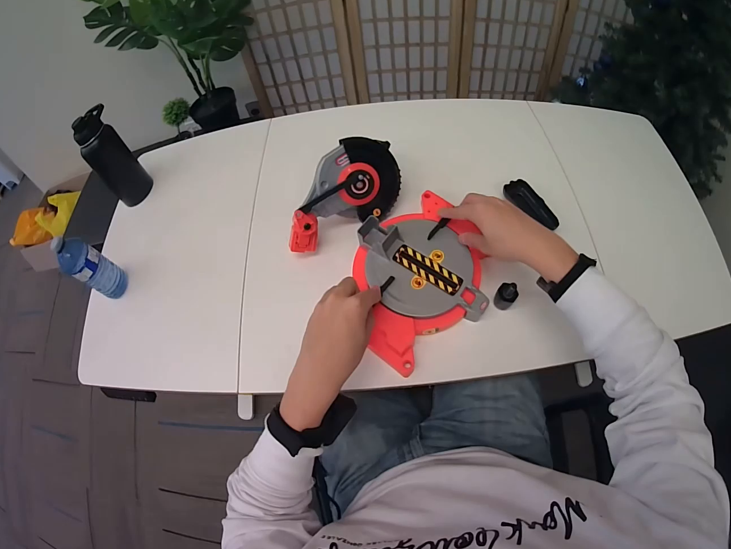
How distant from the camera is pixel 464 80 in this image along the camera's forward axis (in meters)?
1.285

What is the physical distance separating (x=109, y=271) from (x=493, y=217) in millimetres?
675

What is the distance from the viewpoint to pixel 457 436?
1.662 feet

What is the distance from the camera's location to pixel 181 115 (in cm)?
113.6

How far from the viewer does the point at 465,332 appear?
485 mm

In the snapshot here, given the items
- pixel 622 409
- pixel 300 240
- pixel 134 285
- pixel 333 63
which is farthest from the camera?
pixel 333 63

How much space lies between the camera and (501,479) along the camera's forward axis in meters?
0.332

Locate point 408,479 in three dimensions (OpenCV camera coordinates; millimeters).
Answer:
(57, 278, 415)

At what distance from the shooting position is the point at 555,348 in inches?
18.68

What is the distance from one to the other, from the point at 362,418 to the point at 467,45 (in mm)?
1346

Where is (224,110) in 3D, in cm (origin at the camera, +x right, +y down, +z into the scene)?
(-54.9, -64.2, 117.4)

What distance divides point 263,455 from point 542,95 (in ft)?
5.676

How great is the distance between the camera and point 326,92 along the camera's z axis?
1340mm

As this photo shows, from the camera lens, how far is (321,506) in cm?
59.6

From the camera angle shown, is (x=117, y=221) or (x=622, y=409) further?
(x=117, y=221)

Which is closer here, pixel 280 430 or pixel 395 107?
pixel 280 430

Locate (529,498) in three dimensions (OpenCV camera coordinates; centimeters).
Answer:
(16.7, 22.9, 27.6)

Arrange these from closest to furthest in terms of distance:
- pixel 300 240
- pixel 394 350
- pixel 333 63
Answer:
1. pixel 394 350
2. pixel 300 240
3. pixel 333 63

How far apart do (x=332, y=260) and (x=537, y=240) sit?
0.316 metres

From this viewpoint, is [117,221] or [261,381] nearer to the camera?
[261,381]

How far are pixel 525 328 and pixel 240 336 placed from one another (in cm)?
44.0

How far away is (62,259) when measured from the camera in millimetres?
464

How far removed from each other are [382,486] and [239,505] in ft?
0.659
